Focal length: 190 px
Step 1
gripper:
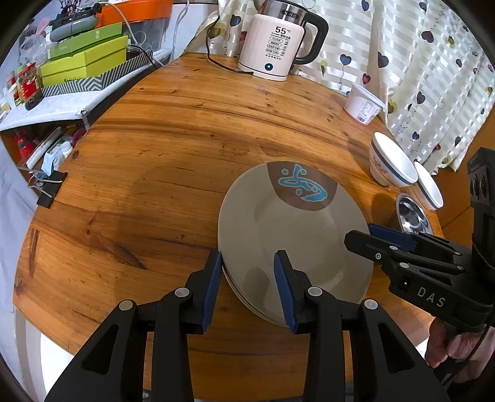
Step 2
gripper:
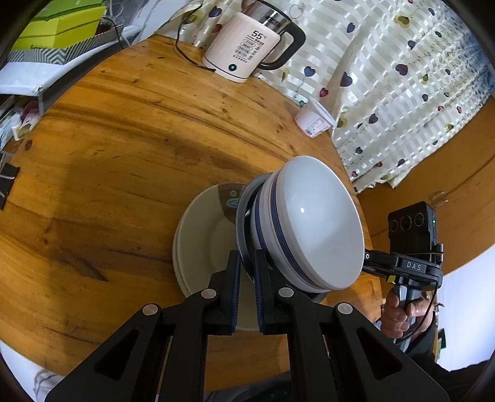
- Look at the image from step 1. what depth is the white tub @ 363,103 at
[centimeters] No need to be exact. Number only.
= 37
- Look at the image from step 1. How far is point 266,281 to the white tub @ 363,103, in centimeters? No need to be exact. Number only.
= 50
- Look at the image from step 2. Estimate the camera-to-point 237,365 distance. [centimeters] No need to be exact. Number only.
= 14
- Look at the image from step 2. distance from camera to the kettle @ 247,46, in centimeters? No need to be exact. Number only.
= 33
